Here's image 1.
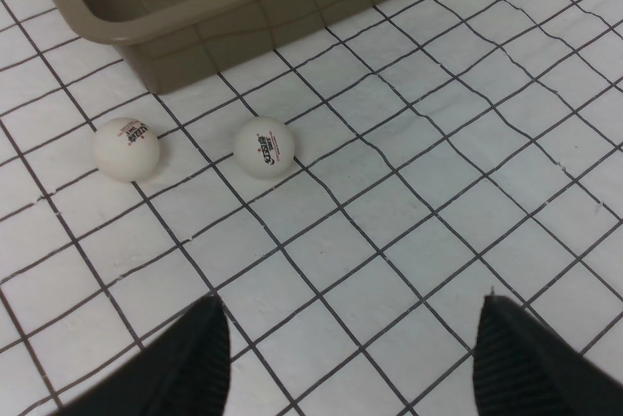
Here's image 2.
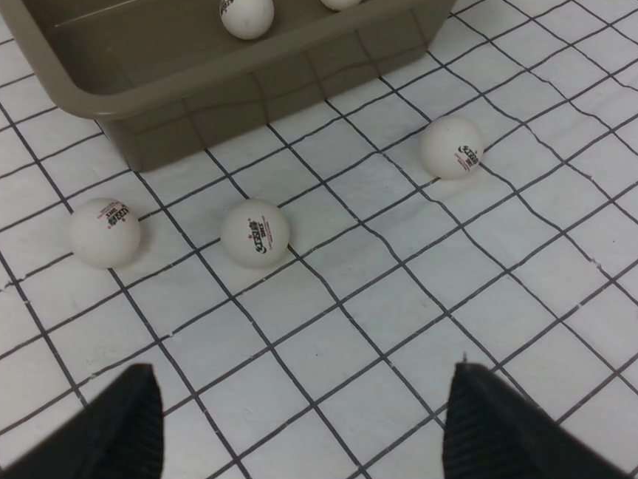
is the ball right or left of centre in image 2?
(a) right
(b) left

(b) left

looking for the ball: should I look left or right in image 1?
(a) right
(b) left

(b) left

